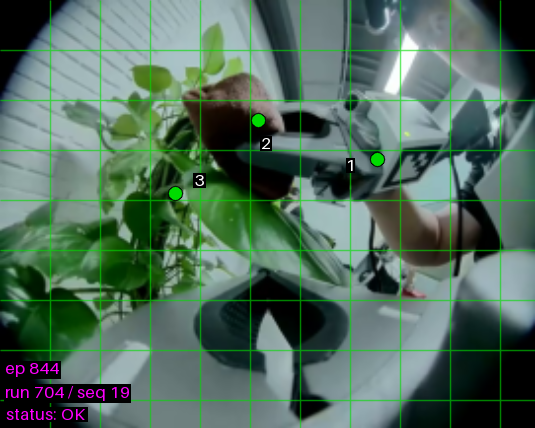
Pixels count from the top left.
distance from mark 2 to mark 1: 12.3 centimeters
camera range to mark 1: 9.9 centimeters
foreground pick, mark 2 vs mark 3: Mark 2
